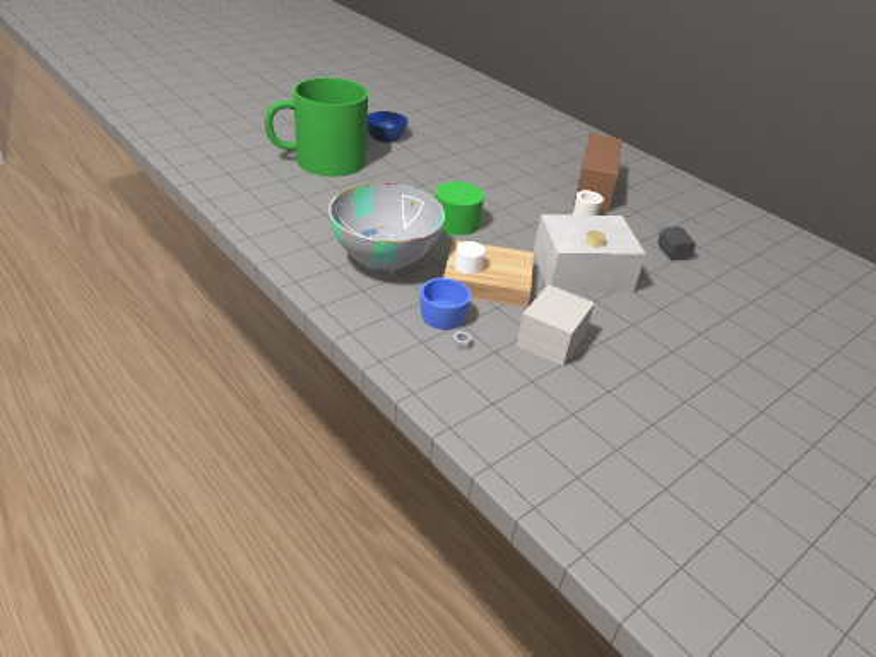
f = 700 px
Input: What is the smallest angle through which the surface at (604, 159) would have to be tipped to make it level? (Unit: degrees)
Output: 0
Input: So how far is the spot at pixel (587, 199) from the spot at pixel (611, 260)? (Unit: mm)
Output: 162
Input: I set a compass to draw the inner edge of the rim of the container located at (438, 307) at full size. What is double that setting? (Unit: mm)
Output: 42
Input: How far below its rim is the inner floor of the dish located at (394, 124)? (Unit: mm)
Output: 20
